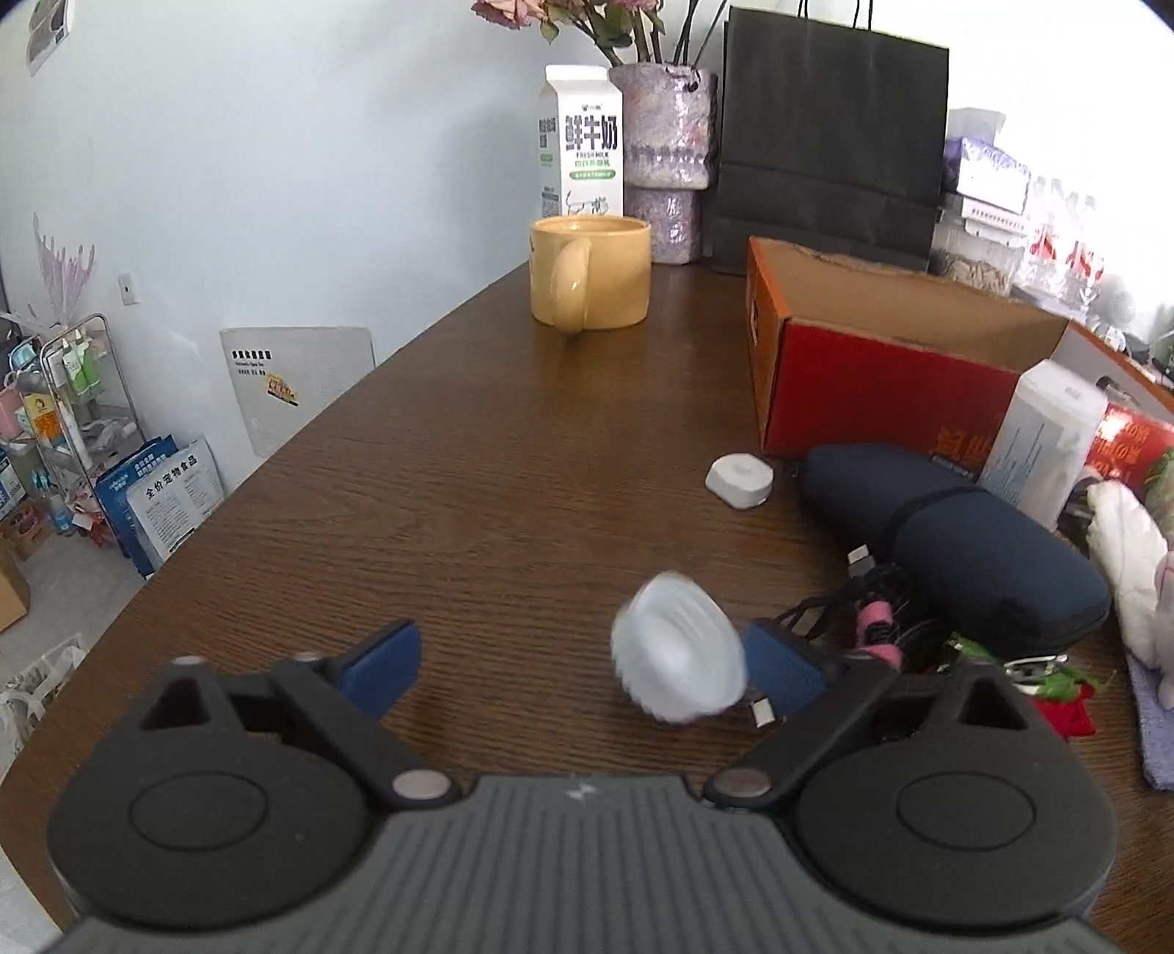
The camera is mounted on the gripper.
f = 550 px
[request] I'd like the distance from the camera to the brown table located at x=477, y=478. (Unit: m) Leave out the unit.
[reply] 0.246
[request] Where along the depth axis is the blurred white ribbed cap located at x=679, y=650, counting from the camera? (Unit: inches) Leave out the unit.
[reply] 5.4
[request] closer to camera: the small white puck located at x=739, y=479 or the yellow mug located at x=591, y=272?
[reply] small white puck
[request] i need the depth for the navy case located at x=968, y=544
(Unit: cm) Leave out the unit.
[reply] 14.1
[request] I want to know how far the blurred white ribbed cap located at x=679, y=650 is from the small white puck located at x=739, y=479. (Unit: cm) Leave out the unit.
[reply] 11.0
